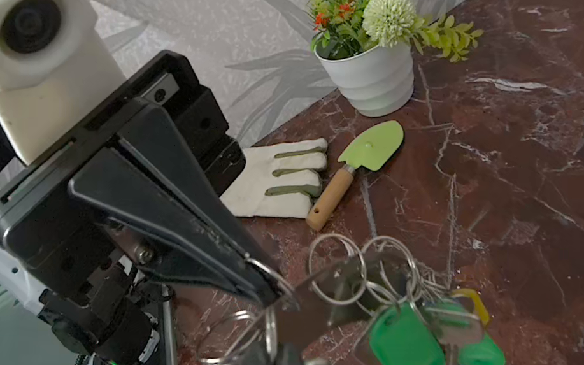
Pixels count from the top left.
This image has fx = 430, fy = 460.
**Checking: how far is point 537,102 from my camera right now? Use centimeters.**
52.4

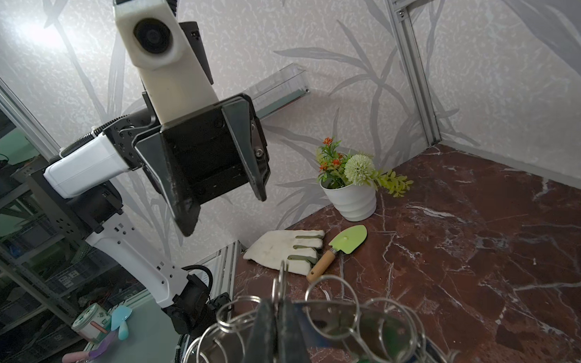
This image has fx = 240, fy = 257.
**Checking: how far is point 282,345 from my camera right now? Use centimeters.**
6.9

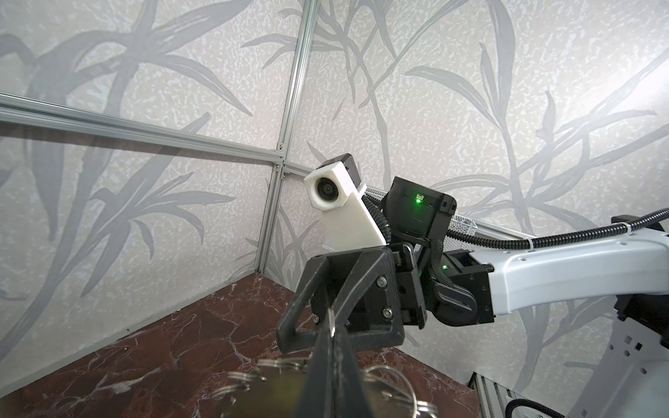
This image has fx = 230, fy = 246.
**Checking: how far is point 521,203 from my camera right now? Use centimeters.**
56.8

